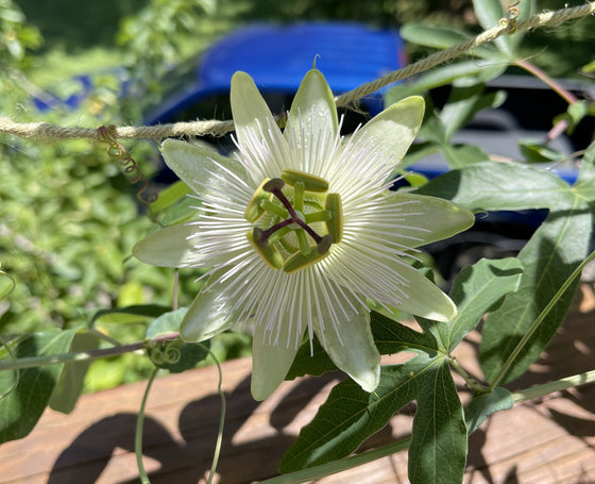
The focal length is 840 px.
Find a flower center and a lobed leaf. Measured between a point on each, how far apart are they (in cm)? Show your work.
Flower center: at (293, 220), depth ≈ 18.6 cm
Lobed leaf: at (353, 416), depth ≈ 20.4 cm
Difference in the image plane ≈ 4.9 cm
Depth difference = 20.4 − 18.6 = 1.8 cm
Total distance = √(difference in the image plane² + depth difference²) = √(4.9² + 1.8²) = 5.2 cm
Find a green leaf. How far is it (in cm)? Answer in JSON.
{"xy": [538, 290], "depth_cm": 22.7}
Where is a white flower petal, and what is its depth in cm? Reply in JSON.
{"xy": [413, 219], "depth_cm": 19.2}
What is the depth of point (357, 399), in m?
0.20
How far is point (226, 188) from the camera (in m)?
0.20
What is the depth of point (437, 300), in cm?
19.2
